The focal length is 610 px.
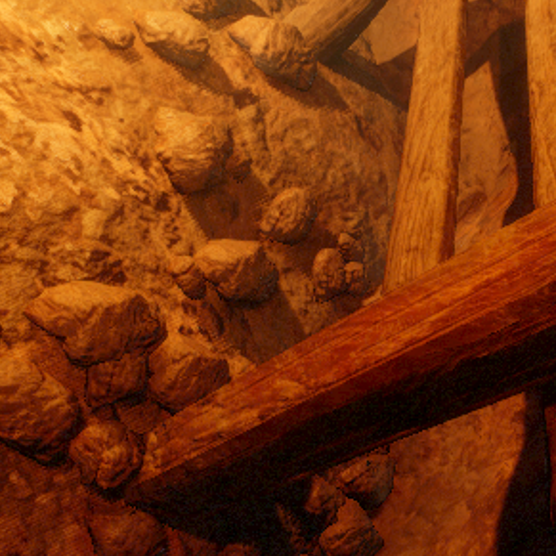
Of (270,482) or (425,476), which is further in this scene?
(425,476)

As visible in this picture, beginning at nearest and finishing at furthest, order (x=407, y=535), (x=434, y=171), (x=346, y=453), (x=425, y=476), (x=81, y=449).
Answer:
(x=346, y=453)
(x=81, y=449)
(x=434, y=171)
(x=407, y=535)
(x=425, y=476)

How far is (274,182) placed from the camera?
9.90 ft

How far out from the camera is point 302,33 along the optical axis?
345 cm

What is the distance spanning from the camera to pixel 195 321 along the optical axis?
92.4 inches

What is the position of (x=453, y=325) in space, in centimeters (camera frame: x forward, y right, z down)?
(101, 31, 8)

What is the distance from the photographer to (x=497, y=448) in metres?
2.11

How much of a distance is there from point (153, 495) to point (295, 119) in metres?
2.02

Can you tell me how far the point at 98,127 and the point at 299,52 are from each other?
3.83ft

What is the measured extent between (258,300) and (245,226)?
0.42 metres

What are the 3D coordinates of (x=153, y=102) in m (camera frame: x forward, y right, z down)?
(2.75, -0.48, -0.72)

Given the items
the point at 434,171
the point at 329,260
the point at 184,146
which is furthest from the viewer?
the point at 329,260

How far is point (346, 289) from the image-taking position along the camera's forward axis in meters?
2.99

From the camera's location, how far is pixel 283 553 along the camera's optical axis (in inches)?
84.0

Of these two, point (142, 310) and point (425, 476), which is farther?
point (425, 476)

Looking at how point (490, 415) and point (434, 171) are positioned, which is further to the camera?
point (490, 415)

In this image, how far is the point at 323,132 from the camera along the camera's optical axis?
3.21 meters

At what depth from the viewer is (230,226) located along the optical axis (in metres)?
2.73

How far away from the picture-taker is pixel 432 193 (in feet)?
5.98

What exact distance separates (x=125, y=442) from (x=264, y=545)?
2.24 ft

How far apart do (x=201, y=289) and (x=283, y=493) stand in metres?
0.83

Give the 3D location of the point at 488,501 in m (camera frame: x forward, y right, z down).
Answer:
(1.87, 0.69, 0.74)

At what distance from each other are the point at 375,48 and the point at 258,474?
131 inches
